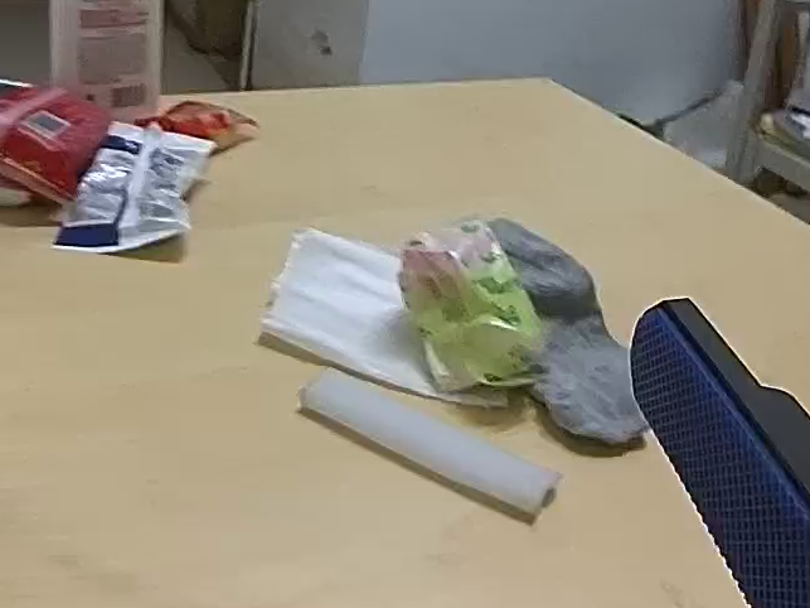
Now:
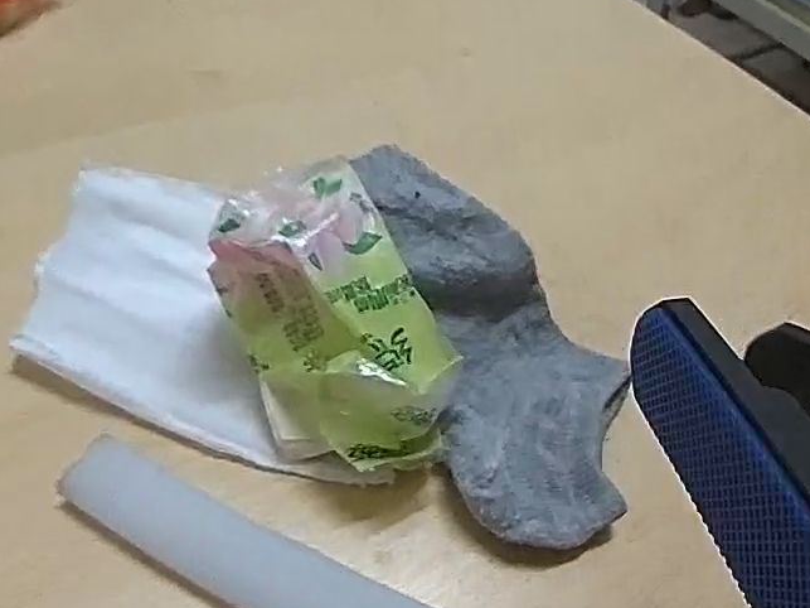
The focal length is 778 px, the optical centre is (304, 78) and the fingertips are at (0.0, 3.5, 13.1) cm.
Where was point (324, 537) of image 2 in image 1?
[464, 430]
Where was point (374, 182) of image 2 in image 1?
[495, 235]
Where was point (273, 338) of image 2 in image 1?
[435, 315]
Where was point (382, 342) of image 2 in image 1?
[502, 309]
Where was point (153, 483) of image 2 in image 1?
[361, 392]
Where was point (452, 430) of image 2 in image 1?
[543, 376]
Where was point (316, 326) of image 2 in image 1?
[461, 308]
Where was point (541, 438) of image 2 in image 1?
[598, 384]
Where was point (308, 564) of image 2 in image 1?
[454, 440]
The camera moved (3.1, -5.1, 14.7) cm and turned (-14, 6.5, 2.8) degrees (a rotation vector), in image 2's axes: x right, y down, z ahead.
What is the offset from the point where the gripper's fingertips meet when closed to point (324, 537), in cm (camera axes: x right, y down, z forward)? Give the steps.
In image 1: (464, 430)
Lens distortion: large, but it mostly cancels out here
Corrected for the turn = (464, 430) rotated by (14, -6.5, -2.8) degrees = (376, 211)
Shift in y = 211 - 537 = -326 px
Pixels from centre = 211 - 78 = 133 px
Depth = (focal length · move down - pixels from centre · move ahead) / shift = (778 · (-5.1) - 133 · 14.7) / (-326) = (-3967.8 - 1955.1) / (-326) = -5922.9 / (-326) = 18.2 cm
Right of the camera ≈ 0.5 cm
Down from the camera ≈ 12.3 cm
From the fingertips = (right, down, depth) - fingertips = (0.5, 12.3, 18.2) - (0.0, 3.5, 13.1) = (0.5, 8.8, 5.1) cm
Is that point where the fingertips would close? no
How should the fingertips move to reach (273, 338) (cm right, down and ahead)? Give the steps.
In image 1: (435, 315)
Lens distortion: small
Corrected for the turn = (435, 315) rotated by (14, -6.5, -2.8) degrees = (348, 112)
Shift in y = 112 - 338 = -226 px
Pixels from centre = 112 - 78 = 34 px
Depth = (focal length · move down - pixels from centre · move ahead) / shift = (778 · (-5.1) - 34 · 14.7) / (-226) = (-3967.8 - 499.8) / (-226) = -4467.6 / (-226) = 19.8 cm
Right of the camera ≈ -0.8 cm
Down from the camera ≈ 6.9 cm
From the fingertips = (right, down, depth) - fingertips = (-0.8, 6.9, 19.8) - (0.0, 3.5, 13.1) = (-0.8, 3.4, 6.7) cm
Is that point where the fingertips would close? no
